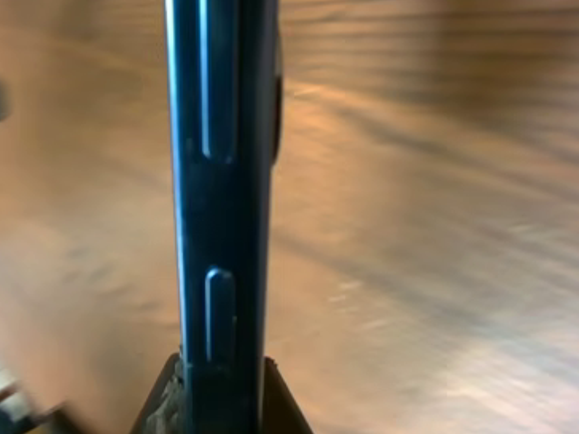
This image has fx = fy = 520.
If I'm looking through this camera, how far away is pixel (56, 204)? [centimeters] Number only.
40.2

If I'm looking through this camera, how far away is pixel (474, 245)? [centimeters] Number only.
19.8

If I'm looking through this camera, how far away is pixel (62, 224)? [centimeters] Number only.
40.3

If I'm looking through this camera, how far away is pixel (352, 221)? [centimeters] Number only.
22.8

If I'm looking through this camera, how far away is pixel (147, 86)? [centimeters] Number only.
28.7

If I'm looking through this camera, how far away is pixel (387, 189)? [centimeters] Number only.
21.3

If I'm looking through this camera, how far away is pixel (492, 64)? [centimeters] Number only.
17.5

